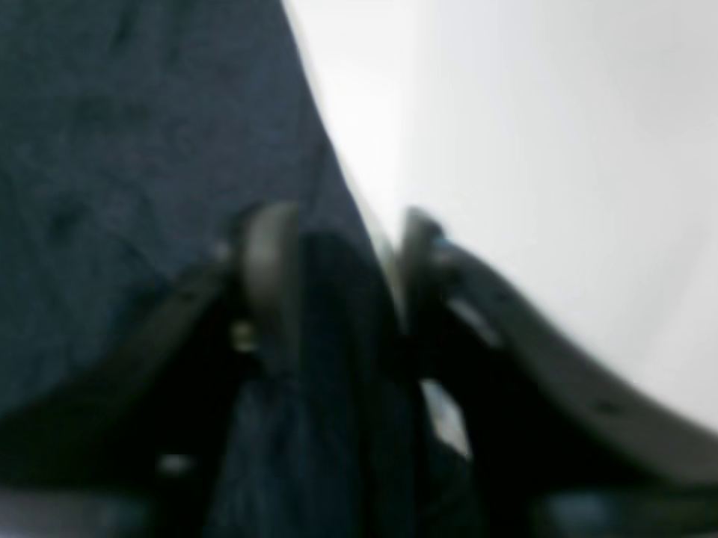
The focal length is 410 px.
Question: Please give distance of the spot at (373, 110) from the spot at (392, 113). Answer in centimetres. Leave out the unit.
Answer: 0.6

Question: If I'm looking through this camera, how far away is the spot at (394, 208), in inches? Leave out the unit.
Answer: 4.3

